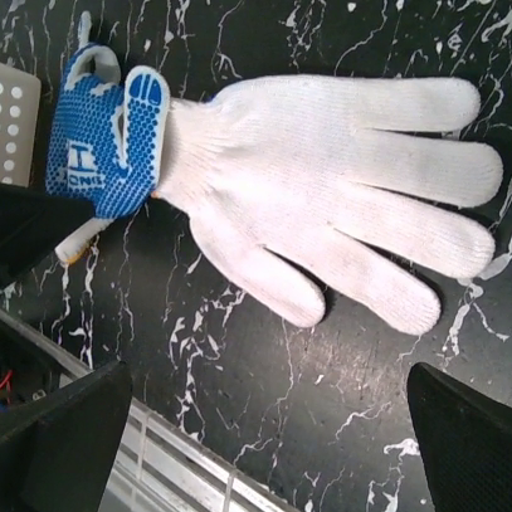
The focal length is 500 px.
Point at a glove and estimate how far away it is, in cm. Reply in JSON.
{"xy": [292, 169], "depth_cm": 27.6}
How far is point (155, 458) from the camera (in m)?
0.389
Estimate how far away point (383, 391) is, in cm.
27.0
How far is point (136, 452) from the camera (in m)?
0.402
